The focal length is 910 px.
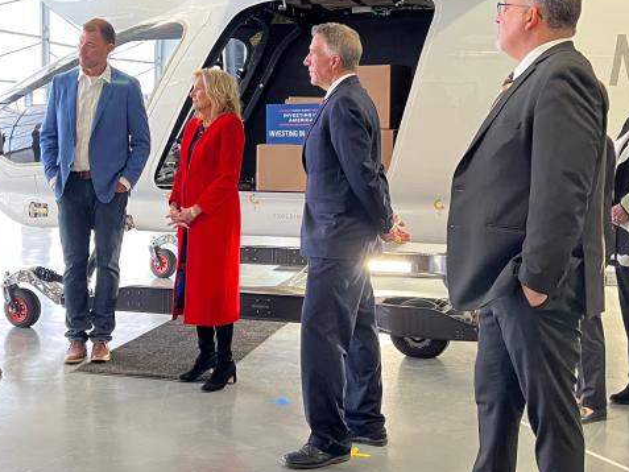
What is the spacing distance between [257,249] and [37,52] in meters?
14.5

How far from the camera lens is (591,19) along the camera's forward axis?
16.8ft

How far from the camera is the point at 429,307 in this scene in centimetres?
460

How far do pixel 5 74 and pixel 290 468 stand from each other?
53.4ft

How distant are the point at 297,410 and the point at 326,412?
0.69m

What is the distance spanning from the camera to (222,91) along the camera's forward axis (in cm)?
400

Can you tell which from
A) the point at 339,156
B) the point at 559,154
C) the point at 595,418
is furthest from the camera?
the point at 595,418

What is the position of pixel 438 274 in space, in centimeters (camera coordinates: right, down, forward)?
(71, 22, 532)

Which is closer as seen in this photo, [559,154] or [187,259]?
[559,154]

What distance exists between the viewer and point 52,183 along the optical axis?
467cm

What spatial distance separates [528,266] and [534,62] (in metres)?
0.57

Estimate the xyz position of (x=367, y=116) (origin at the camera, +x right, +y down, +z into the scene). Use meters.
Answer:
(0.18, -0.42, 3.19)

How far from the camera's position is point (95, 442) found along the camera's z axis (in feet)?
11.6

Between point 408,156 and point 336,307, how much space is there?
6.65 feet

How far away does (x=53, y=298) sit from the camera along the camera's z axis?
5.30 metres

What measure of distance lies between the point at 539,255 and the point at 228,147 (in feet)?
6.27

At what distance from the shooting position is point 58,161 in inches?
182

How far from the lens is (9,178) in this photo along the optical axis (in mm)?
6339

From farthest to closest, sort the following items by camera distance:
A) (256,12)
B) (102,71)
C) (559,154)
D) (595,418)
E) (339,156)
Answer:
(256,12) > (102,71) > (595,418) > (339,156) > (559,154)

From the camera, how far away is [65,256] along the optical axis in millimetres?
4603

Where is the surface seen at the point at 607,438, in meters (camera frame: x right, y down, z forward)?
(1.15, 0.79, 3.78)

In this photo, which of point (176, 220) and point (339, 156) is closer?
point (339, 156)

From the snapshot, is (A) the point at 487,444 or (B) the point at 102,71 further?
(B) the point at 102,71
